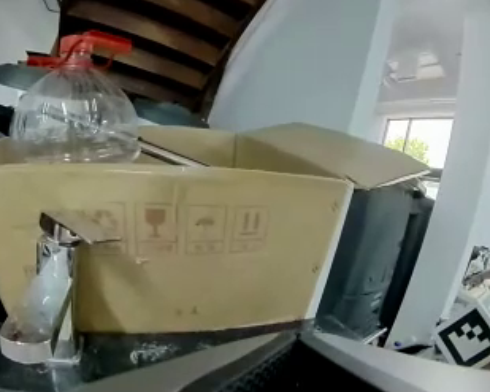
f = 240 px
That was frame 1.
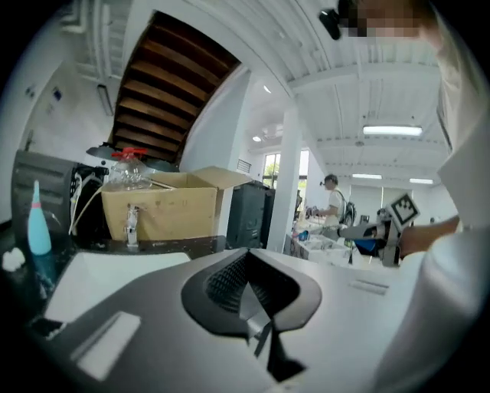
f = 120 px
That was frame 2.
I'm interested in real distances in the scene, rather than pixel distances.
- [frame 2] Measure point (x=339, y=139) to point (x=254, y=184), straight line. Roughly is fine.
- 274 cm.
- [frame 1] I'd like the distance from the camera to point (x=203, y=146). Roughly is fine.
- 79 cm.
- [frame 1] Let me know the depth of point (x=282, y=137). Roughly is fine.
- 69 cm.
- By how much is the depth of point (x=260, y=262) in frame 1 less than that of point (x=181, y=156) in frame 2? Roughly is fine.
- 180 cm.
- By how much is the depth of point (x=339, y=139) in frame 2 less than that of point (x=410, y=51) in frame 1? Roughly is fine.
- 147 cm.
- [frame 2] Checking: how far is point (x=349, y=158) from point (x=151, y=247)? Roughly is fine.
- 481 cm.
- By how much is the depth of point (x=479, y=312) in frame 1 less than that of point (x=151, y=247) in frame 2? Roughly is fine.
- 22 cm.
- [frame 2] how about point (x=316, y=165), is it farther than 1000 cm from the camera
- No.
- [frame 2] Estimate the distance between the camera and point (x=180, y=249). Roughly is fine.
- 43 cm.
